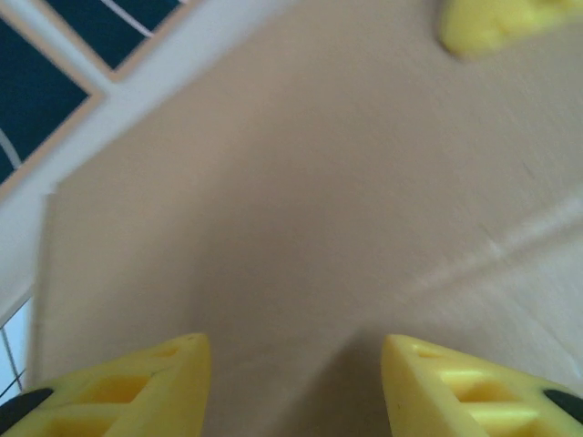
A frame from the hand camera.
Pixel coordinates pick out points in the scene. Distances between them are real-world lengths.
direct distance pixel (183, 417)–pixel (87, 85): 518 millimeters.
point-to-point distance pixel (26, 253)–pixel (200, 17): 428 millimeters.
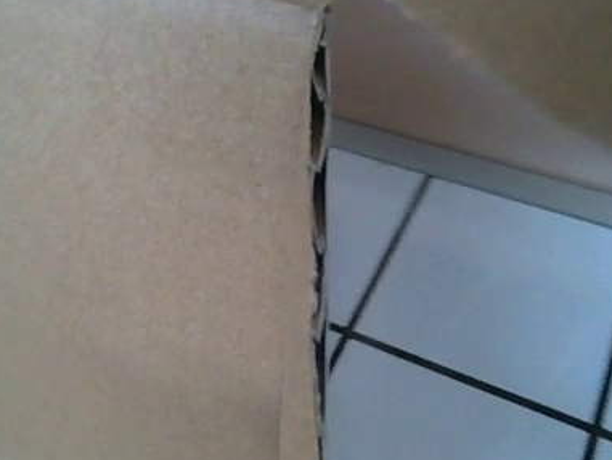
direct distance pixel (526, 264)–pixel (371, 335): 77 millimeters.
point-to-point distance pixel (537, 377)–pixel (452, 115): 143 millimeters.
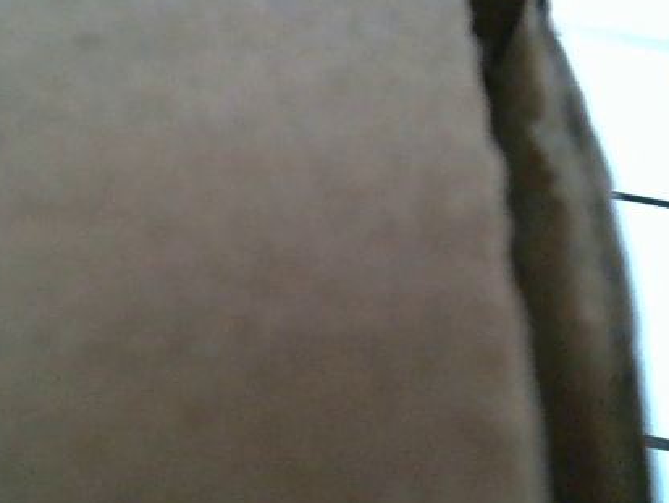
direct distance pixel (653, 190)–pixel (647, 301): 56 millimeters.
point-to-point distance pixel (658, 164)–pixel (664, 25): 100 millimeters.
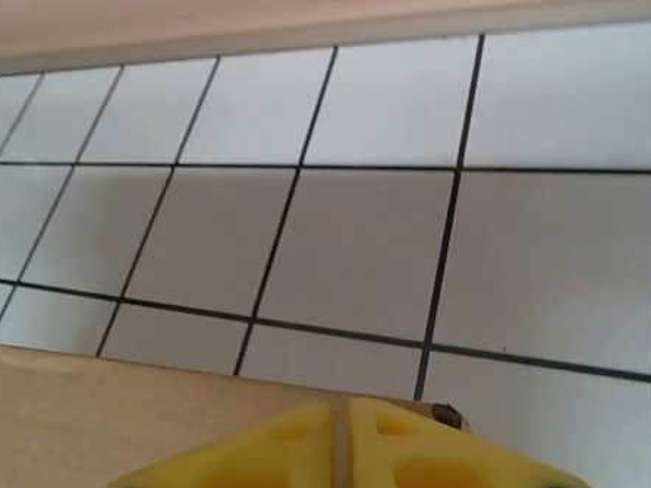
direct distance pixel (19, 53)–pixel (219, 126): 298 millimeters.
point-to-point distance pixel (524, 484)–pixel (588, 122): 277 millimeters.
